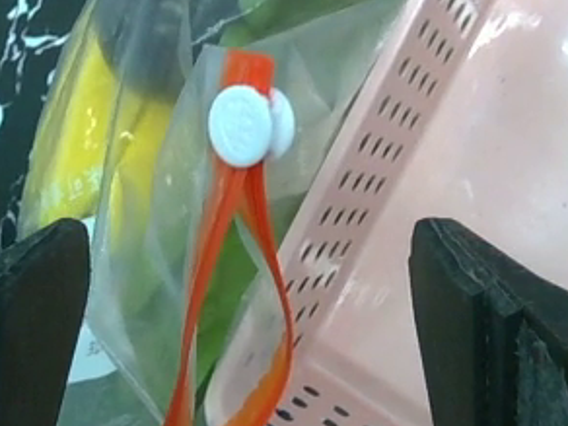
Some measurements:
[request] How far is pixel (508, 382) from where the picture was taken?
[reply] 9.2 cm
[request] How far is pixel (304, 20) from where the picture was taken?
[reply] 25.0 cm
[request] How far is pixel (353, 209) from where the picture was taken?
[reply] 29.3 cm
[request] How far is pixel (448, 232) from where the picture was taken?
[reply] 13.0 cm
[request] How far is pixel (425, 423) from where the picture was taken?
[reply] 33.0 cm
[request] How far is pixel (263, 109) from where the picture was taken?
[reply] 14.6 cm
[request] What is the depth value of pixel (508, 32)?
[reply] 31.6 cm
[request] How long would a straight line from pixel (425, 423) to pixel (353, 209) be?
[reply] 10.2 cm
